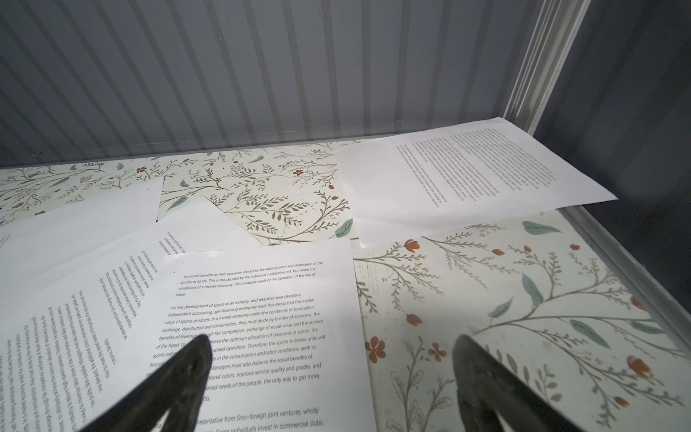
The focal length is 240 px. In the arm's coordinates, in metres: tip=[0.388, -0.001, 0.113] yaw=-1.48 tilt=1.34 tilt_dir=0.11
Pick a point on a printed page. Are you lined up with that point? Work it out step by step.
Printed page: pixel (272, 302)
Spot straight below the gripper: (345, 418)
Gap right in the picture ~ -0.065 m
Gap up in the picture ~ 0.082 m
Picture right, in the arm's axes = (cos(yaw), sin(yaw)) = (cos(-1.48), sin(-1.48)) = (0.091, -0.996)
Picture up, in the arm's axes = (-sin(yaw), cos(yaw)) = (0.996, 0.091)
Move = gap right * picture right + gap up * picture up = -0.065 * (0.091, -0.996) + 0.082 * (0.996, 0.091) = (0.076, 0.072) m
Goal = tip + move = (0.388, -0.001) + (0.076, 0.072) = (0.464, 0.071) m
Distance to move = sqrt(0.076**2 + 0.072**2) = 0.105 m
Lined up (within 0.02 m)? 0.105 >= 0.02, so no
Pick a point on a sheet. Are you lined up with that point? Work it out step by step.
Sheet: pixel (428, 182)
Spot straight below the gripper: (345, 418)
Gap right in the picture ~ 0.122 m
Gap up in the picture ~ 0.229 m
Picture right, in the arm's axes = (cos(yaw), sin(yaw)) = (cos(-1.48), sin(-1.48)) = (0.091, -0.996)
Picture up, in the arm's axes = (-sin(yaw), cos(yaw)) = (0.996, 0.091)
Move = gap right * picture right + gap up * picture up = 0.122 * (0.091, -0.996) + 0.229 * (0.996, 0.091) = (0.239, -0.101) m
Goal = tip + move = (0.388, -0.001) + (0.239, -0.101) = (0.627, -0.102) m
Distance to move = sqrt(0.239**2 + (-0.101)**2) = 0.259 m
Lined up (within 0.02 m)? 0.259 >= 0.02, so no
